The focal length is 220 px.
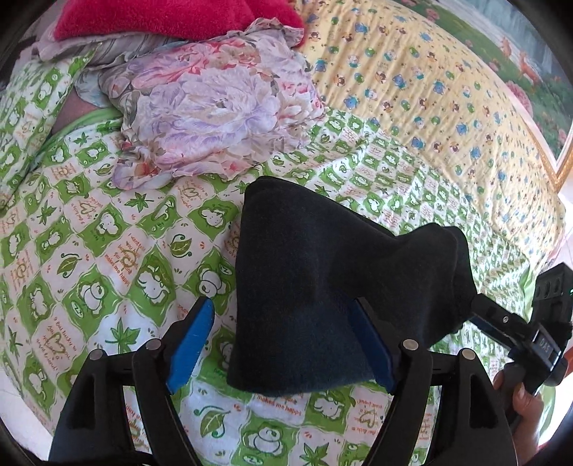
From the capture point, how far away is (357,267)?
0.150 m

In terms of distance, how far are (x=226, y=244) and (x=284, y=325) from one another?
100mm

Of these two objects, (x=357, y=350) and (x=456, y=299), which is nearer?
(x=357, y=350)

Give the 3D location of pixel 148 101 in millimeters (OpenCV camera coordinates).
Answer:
(-162, -169, 191)

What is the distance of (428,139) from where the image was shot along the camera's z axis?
1.380 ft

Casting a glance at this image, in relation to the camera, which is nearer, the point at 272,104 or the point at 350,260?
the point at 350,260

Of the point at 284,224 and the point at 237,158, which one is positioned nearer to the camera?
the point at 284,224

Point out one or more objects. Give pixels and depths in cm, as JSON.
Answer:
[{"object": "pants", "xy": [322, 280], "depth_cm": 13.6}, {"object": "floral cloth", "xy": [215, 108], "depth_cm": 23.1}]

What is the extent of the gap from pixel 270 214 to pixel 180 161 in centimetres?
14.0

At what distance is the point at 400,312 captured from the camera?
13.7cm

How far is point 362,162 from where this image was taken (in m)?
0.399

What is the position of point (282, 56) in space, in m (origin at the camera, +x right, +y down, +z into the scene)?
(0.002, -0.341, 0.302)

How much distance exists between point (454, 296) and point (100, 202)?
0.350m

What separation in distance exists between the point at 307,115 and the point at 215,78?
20.5 cm

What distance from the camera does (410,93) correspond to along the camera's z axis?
366mm

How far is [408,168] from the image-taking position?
420mm

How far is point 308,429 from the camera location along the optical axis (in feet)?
0.366

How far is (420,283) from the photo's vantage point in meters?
0.148
